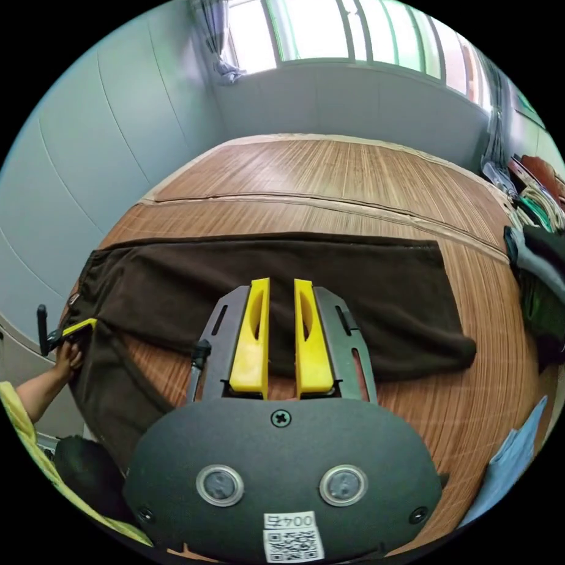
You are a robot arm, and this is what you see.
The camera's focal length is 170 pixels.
(1) Estimate how far from the lens pixel <148, 286> is. I need it in centimeters. Number only.
Solution: 31.5
(2) Find which of pixel <141, 223> and pixel <205, 296> lies farther from the camera.
Solution: pixel <141, 223>
(3) Which one is deeper in the image, pixel <336, 168> or pixel <263, 145>?
Solution: pixel <263, 145>
(4) Tell me how far into the scene pixel <400, 262> sits, measured from the camera. I need it in centimeters. Number only.
Solution: 26.5
